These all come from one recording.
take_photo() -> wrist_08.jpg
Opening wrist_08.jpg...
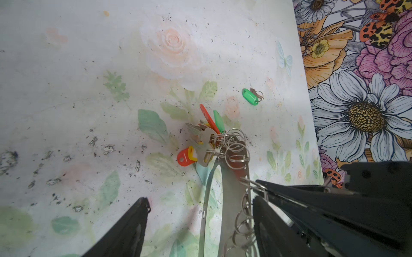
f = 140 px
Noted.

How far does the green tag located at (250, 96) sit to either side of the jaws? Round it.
Right by 11 cm
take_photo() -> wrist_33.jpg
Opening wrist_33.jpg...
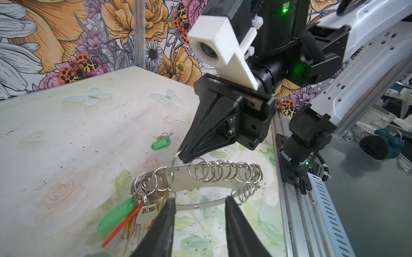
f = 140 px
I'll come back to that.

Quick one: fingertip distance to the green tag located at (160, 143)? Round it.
About 29 cm
